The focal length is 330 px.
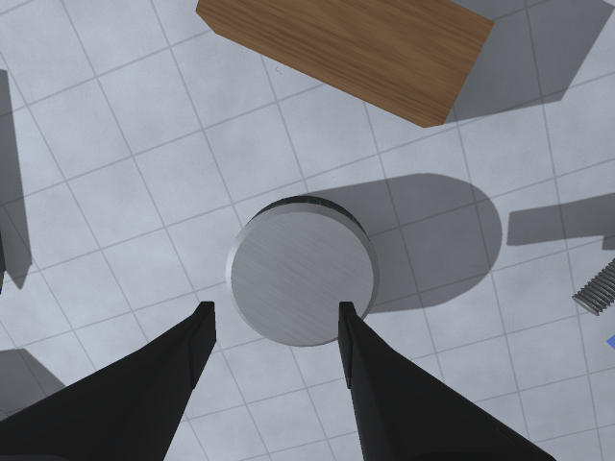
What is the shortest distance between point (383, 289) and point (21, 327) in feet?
0.83

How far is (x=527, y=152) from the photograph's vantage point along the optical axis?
192mm

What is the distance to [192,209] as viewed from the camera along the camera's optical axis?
20.7 centimetres

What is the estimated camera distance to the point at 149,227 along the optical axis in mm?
211

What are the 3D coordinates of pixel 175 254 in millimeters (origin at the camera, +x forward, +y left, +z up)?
(215, 86, -15)

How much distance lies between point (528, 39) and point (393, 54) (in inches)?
3.31

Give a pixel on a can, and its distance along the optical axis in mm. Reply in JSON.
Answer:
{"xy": [301, 270], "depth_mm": 177}

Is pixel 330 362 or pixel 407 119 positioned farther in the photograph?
pixel 330 362

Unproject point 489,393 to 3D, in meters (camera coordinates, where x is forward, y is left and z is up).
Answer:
(0.232, -0.127, -0.114)

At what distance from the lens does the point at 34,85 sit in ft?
0.63

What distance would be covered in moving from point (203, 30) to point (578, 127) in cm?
21.6

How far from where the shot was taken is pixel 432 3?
148 mm

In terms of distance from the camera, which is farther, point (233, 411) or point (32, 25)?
point (233, 411)

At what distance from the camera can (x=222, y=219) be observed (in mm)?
208

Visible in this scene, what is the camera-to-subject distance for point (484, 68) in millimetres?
182

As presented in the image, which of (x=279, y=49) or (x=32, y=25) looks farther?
(x=32, y=25)

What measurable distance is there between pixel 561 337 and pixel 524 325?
27mm

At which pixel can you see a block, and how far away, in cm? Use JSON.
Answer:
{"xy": [364, 46], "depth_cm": 15.4}

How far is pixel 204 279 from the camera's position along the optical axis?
0.22 metres
